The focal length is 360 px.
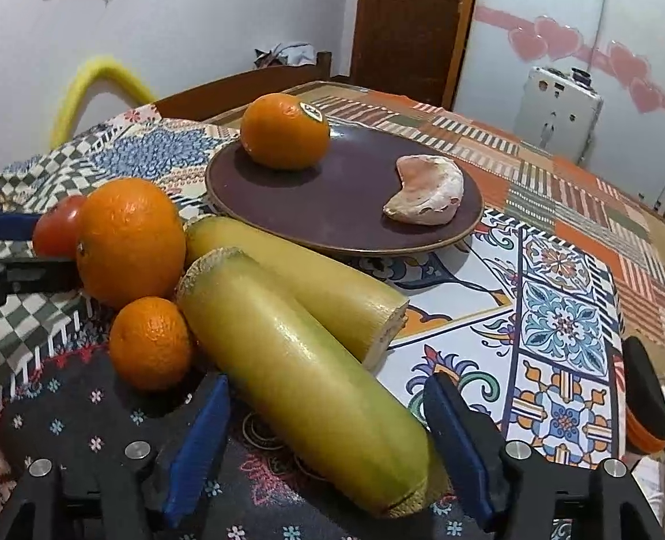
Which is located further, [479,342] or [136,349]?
[479,342]

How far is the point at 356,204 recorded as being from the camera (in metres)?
0.239

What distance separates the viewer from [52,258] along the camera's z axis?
137mm

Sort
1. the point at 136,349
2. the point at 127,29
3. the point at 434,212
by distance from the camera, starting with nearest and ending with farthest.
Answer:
the point at 136,349 < the point at 434,212 < the point at 127,29

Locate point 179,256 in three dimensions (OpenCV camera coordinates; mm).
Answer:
(-66, -7, 145)

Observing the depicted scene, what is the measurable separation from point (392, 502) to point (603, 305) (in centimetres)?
21.5

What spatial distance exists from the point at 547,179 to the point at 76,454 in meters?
1.079

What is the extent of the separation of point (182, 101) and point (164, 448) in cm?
89.5

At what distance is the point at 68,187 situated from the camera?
0.239 meters

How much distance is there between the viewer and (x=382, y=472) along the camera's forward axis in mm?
90

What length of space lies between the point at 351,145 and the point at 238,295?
233mm

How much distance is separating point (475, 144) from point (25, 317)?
1.060 metres

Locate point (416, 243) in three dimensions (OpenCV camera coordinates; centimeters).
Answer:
(4.6, -1.5, 19.0)

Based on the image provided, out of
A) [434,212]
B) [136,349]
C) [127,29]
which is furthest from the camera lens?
[127,29]

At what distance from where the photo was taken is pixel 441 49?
84.03 inches

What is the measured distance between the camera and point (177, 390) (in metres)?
0.131

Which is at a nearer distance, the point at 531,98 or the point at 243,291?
the point at 243,291

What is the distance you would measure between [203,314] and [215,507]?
0.068m

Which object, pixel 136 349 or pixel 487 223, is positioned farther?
pixel 487 223

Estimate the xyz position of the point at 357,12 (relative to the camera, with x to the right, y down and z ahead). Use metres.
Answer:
(0.206, -2.018, 2.247)

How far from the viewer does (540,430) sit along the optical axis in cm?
13.3

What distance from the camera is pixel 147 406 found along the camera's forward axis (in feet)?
0.405

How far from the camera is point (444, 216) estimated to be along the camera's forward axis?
0.691 ft
